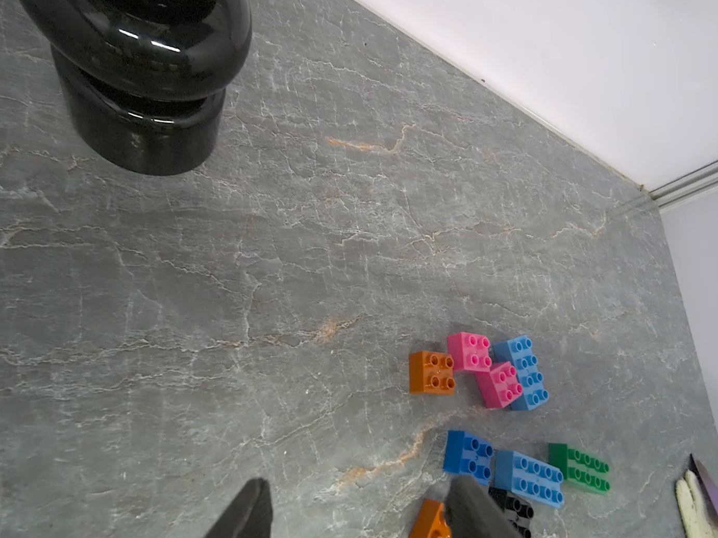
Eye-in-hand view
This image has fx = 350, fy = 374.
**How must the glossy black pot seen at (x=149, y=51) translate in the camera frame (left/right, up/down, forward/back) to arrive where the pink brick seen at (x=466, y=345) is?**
Right by 19.7 centimeters, then down by 14.9 centimeters, then forward by 15.1 centimeters.

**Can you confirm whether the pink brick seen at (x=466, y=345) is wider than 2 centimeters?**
Yes.

